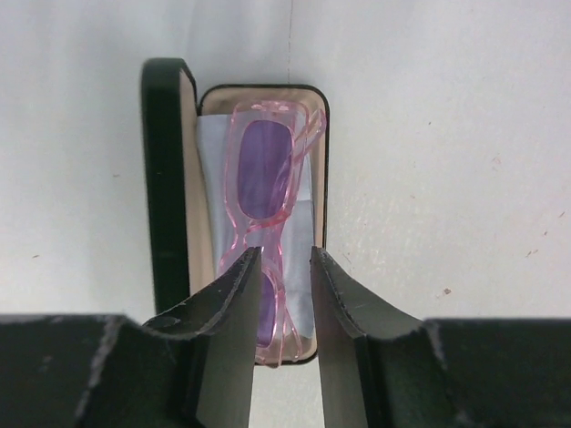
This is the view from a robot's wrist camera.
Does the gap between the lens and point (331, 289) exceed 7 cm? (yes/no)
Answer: Yes.
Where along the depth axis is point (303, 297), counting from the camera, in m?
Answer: It's 0.224 m away.
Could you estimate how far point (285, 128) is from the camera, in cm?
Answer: Point (285, 128) sits about 18.5 cm away.
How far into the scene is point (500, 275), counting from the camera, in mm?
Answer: 227 mm from the camera.
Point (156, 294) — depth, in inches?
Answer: 5.2 in or so.
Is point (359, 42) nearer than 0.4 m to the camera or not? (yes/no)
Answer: Yes.
